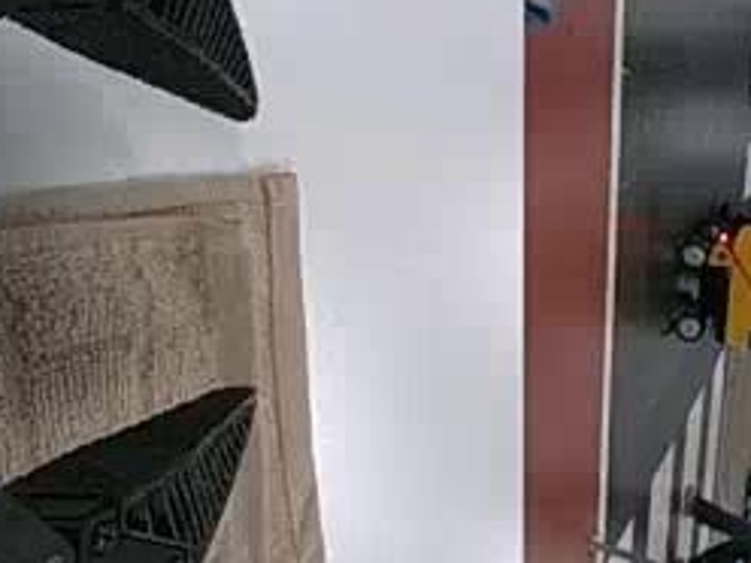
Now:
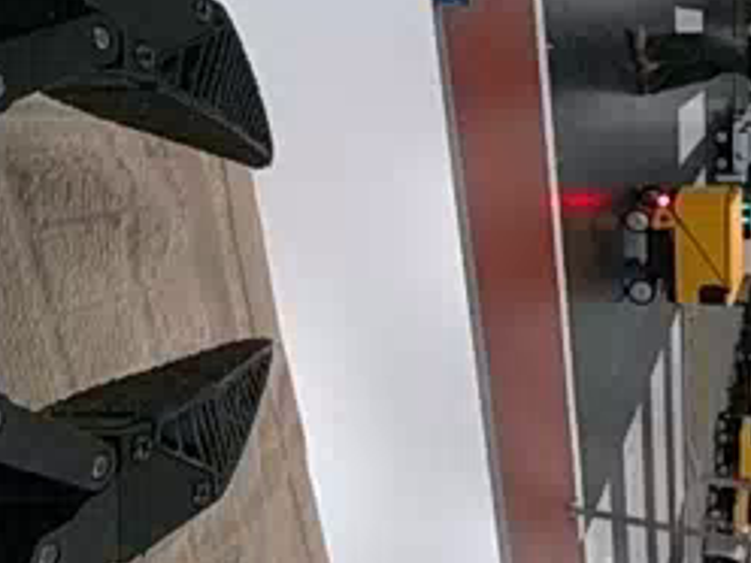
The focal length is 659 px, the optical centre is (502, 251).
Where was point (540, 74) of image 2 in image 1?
[613, 98]
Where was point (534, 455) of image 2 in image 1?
[560, 484]
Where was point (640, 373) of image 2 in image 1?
[678, 410]
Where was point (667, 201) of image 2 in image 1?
[727, 238]
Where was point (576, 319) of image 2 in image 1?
[620, 348]
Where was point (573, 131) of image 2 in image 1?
[639, 157]
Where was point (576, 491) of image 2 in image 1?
[599, 526]
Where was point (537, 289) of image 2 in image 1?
[584, 315]
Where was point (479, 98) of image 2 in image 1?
[549, 118]
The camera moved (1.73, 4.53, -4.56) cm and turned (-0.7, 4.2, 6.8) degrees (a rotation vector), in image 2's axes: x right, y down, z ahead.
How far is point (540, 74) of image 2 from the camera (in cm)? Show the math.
Same point in image 1: (613, 98)
Lens distortion: small
Corrected for the turn = (613, 98) rotated by (0.7, -4.2, -6.8) degrees = (545, 82)
Parallax in y = 82 - 74 = 8 px, too small to triangulate
Depth ≈ 293.5 cm
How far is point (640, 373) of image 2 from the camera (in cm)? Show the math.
Same point in image 1: (678, 410)
Lens distortion: small
Corrected for the turn = (678, 410) rotated by (0.7, -4.2, -6.8) degrees = (643, 380)
Parallax in y = 380 - 373 = 7 px, too small to triangulate
Depth ≈ 498.8 cm
